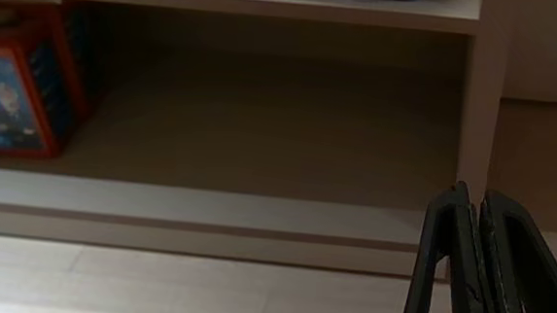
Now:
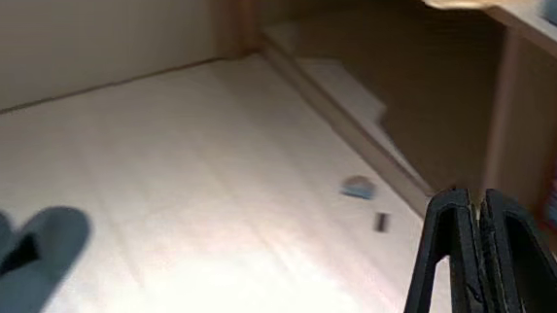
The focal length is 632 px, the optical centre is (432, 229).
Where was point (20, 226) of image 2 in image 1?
out of view
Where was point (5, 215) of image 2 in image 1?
out of view
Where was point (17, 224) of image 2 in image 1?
out of view
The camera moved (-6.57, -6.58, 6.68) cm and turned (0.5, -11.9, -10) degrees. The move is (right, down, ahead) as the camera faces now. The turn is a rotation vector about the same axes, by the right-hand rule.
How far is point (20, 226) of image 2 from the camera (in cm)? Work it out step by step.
Match in image 1: out of view, so can't triangulate
Depth ≈ 102.3 cm
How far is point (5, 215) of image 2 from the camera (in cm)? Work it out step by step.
Match in image 1: out of view, so can't triangulate
Depth ≈ 104.0 cm
